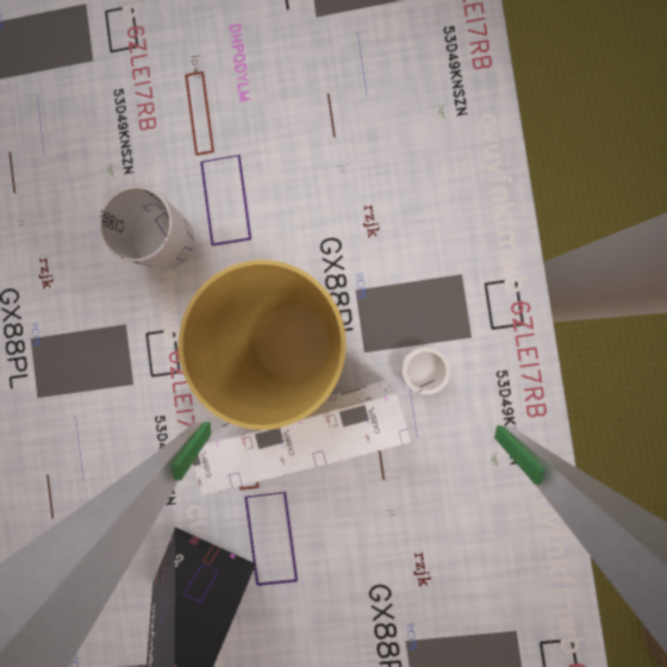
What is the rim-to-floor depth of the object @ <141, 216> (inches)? 1.2
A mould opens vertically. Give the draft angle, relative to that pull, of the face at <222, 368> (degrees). 5
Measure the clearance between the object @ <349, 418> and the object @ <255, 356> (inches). 0.2
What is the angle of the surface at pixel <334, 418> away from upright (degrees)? 89
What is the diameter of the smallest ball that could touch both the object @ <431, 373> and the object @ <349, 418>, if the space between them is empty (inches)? 0.4
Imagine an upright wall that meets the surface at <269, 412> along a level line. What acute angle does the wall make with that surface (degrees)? 2
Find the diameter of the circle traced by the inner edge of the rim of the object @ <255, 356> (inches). 3.1
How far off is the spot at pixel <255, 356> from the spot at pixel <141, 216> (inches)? 5.4
